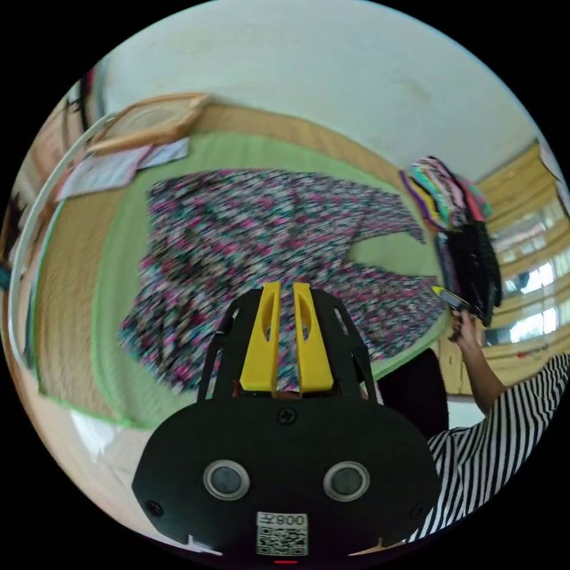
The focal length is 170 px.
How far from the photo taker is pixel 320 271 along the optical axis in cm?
31.7

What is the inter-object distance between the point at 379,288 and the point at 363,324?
113 mm

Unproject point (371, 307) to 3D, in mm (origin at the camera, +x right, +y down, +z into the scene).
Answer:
(189, 37, 351)

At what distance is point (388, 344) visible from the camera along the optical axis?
1.142 ft

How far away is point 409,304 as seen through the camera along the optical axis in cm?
42.2

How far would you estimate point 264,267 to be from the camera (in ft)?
0.922

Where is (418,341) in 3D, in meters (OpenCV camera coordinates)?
(0.403, 0.152, 0.409)

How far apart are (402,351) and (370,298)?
7.31 inches

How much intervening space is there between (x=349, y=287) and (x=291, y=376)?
211 mm

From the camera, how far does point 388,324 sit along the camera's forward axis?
36.2 cm

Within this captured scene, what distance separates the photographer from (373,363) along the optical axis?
12.70 inches

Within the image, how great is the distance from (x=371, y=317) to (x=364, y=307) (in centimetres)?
3.0

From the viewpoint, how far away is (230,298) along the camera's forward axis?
0.251 m

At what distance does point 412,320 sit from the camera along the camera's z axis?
1.354 ft

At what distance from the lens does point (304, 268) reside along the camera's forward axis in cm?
30.6

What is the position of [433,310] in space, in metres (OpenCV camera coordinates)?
(0.552, 0.073, 0.489)
